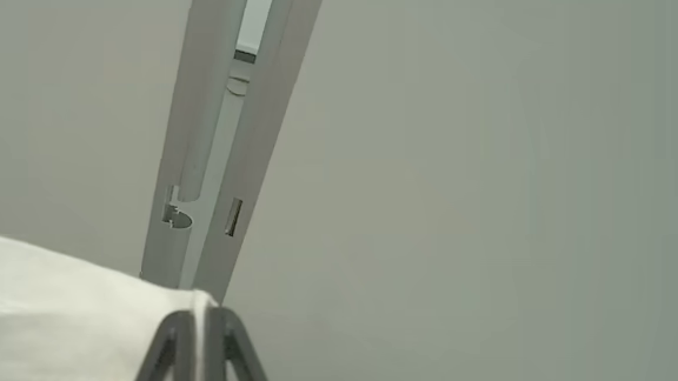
Estimate depth: pixel (x=411, y=180).
Answer: The camera is 47.3 centimeters from pixel (x=411, y=180).
the depth at pixel (x=413, y=57)?
Answer: It's roughly 43.5 centimeters from the lens.
Pixel (x=506, y=233) is how far from pixel (x=595, y=280)?
Answer: approx 8.5 centimeters
